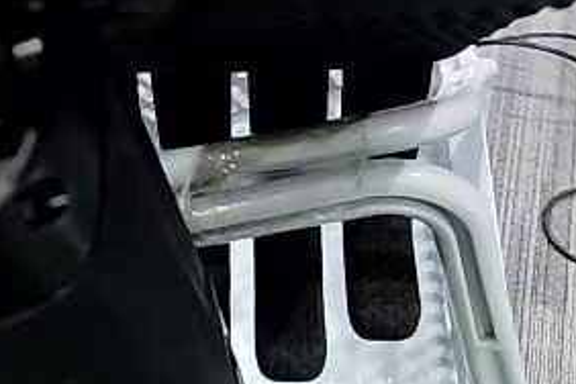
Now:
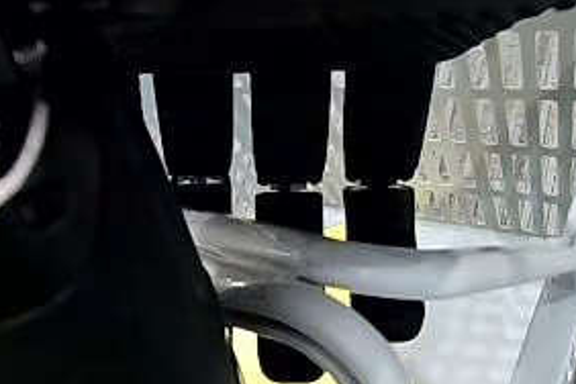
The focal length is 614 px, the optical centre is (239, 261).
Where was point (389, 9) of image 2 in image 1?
on the gripper
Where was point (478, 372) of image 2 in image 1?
hidden
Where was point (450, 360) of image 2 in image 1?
hidden
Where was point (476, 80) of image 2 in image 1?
hidden
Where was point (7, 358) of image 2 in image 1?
on the gripper
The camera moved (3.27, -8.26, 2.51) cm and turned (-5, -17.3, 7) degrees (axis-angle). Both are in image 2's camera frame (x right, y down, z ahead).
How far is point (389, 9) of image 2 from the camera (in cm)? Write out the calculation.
Same point in image 1: it moves with the camera, so can't triangulate
Depth by eye ≈ 5.9 cm
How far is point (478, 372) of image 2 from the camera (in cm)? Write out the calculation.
Same point in image 1: hidden, so can't triangulate
Depth by eye ≈ 36.2 cm
